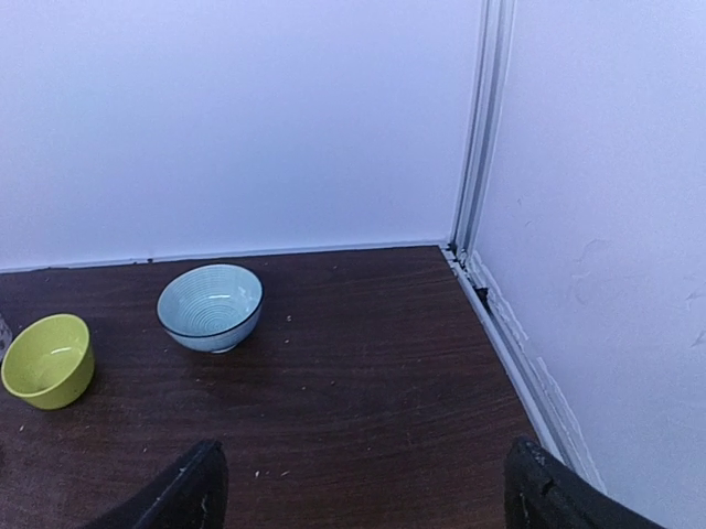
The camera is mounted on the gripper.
[request] How far from the camera would you say the surface at x=603, y=455 is?
[reply] 0.272 metres.
[request] Measure the straight-line distance from the surface at x=434, y=424 to the surface at x=343, y=220.
[reply] 0.322 metres.
[request] Calculate the distance from the surface at x=603, y=455 to the surface at x=319, y=182.
[reply] 0.472 metres.
[request] What's the camera's distance to the surface at x=343, y=220?
[reply] 0.541 metres.
[request] If you measured from the camera, would the surface at x=319, y=182 or the surface at x=434, y=424 be closer?
[reply] The surface at x=434, y=424.
[request] Seen from the camera, which is farther off, the surface at x=264, y=180 or the surface at x=510, y=421?
[reply] The surface at x=264, y=180.
[request] What is the depth value of the surface at x=351, y=222?
[reply] 0.543 metres.
